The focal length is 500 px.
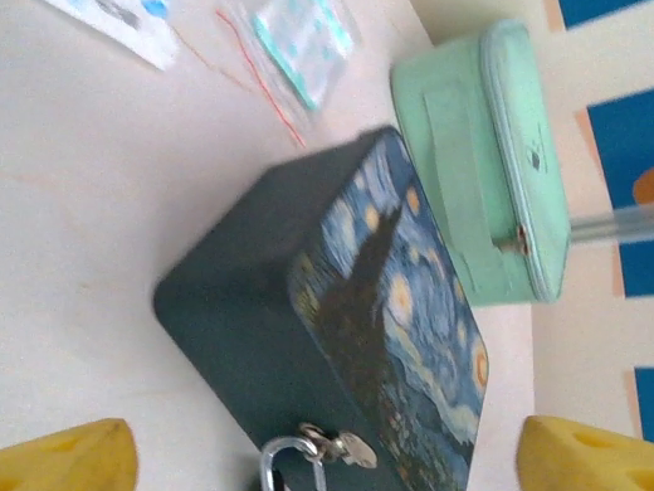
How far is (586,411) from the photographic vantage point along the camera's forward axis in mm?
725

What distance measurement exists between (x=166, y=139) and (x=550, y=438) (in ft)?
0.63

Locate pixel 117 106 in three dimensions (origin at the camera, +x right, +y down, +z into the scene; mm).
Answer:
(-85, -57, 200)

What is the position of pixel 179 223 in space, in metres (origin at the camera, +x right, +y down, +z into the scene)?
(-0.065, -0.010, 0.218)

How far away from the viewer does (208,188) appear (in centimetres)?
23.6

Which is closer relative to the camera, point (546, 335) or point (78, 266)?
point (78, 266)

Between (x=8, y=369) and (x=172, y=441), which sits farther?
(x=172, y=441)

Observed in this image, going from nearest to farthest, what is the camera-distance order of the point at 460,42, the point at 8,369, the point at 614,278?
the point at 8,369 → the point at 460,42 → the point at 614,278

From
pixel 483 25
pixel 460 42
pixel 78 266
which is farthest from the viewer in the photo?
pixel 483 25

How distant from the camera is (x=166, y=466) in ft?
0.63

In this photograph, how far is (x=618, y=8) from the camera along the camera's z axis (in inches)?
20.45

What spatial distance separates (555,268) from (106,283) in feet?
1.38

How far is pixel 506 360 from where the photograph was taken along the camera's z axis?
61.9 cm

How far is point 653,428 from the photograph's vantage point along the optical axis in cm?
67.3

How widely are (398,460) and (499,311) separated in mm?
468

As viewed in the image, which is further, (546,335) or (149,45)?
(546,335)

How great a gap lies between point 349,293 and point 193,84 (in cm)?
13.0

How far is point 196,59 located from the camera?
24.3cm

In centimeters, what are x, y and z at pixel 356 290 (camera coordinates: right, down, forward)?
(1.1, 1.7, 19.0)

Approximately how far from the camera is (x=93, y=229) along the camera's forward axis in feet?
0.60

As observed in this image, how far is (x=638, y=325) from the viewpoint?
74.6 centimetres

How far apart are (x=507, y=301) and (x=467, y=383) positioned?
0.696 ft

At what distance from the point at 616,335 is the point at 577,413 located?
13.4 cm
